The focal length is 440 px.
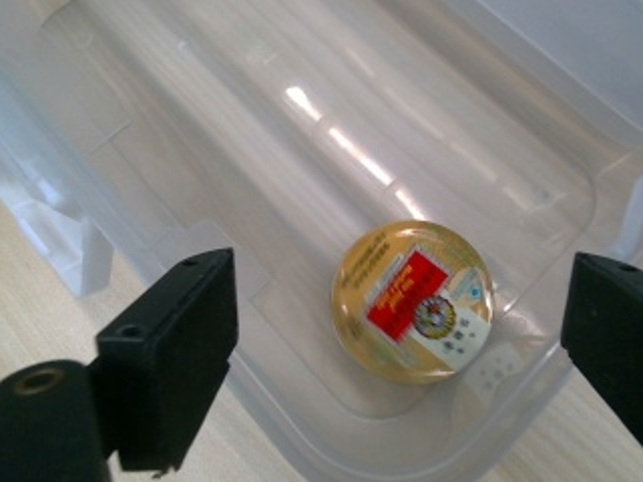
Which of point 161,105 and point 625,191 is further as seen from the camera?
point 161,105

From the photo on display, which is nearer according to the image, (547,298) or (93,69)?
(547,298)

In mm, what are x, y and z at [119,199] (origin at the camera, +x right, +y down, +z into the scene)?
(-106, -22, 240)

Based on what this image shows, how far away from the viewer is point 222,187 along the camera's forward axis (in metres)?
0.24

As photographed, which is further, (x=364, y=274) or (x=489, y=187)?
(x=489, y=187)

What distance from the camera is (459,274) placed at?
0.18 meters

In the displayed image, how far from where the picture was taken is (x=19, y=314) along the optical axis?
22.8 cm

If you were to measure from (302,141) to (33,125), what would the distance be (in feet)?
0.43

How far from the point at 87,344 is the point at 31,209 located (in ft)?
0.24

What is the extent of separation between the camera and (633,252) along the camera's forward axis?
21.0 cm

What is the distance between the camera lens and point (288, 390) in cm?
20.8

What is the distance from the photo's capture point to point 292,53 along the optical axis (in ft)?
0.84

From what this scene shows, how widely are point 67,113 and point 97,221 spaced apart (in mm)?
157

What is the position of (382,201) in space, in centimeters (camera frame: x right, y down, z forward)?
(3.3, -2.1, 22.9)

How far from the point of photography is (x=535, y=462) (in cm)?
19.0

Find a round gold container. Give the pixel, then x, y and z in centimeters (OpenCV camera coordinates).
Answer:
(412,300), at (3.9, 2.5, 18.2)

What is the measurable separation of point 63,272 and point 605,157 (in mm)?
264

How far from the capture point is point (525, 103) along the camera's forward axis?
23.7 cm
